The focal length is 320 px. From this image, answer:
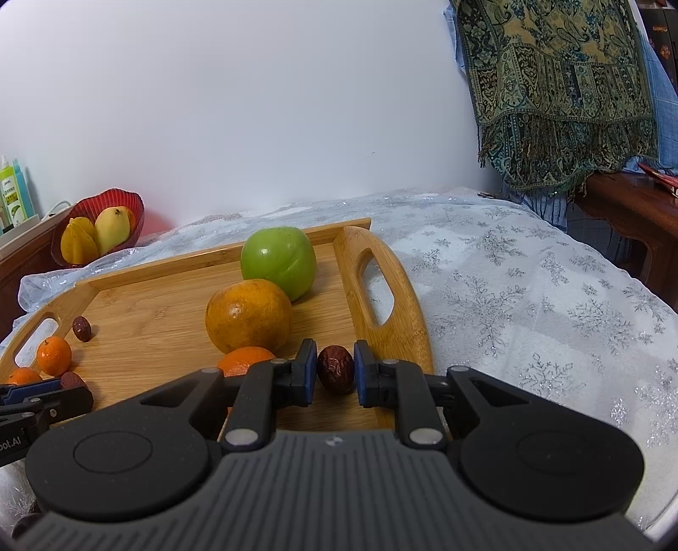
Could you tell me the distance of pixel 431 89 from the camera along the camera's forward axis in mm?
548

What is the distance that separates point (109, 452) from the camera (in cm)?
4.2

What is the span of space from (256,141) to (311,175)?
0.440 ft

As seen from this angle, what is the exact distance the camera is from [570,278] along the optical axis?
22.7 centimetres

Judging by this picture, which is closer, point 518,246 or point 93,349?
point 93,349

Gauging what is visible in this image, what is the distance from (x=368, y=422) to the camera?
139mm

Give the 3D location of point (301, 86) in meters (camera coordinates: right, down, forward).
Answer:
(-0.068, -0.358, 0.537)

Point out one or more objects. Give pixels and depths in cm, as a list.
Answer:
- dark date (336, 370): 14.0 cm
- apple (279, 262): 21.4 cm

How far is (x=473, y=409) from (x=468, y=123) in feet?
2.199

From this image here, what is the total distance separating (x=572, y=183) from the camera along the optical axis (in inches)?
17.77

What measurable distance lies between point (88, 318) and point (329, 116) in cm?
53.5

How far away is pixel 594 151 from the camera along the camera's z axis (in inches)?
17.84

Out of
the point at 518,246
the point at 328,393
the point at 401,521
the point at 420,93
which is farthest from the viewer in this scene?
the point at 420,93

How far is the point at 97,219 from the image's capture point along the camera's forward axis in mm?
438

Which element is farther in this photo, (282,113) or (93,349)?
(282,113)

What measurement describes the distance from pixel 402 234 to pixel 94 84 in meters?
0.746

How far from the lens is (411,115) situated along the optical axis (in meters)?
0.573

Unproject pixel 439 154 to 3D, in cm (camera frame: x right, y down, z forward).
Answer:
(21.8, -24.6, 61.3)
